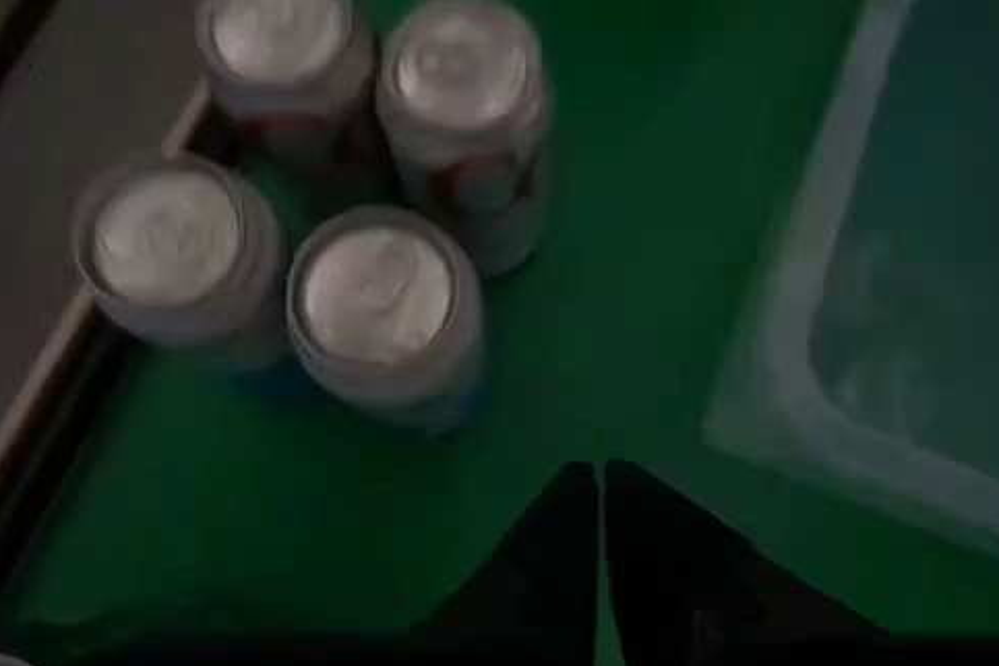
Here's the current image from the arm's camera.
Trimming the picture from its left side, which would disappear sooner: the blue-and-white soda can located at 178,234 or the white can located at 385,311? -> The blue-and-white soda can.
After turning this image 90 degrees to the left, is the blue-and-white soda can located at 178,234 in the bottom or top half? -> Bottom.
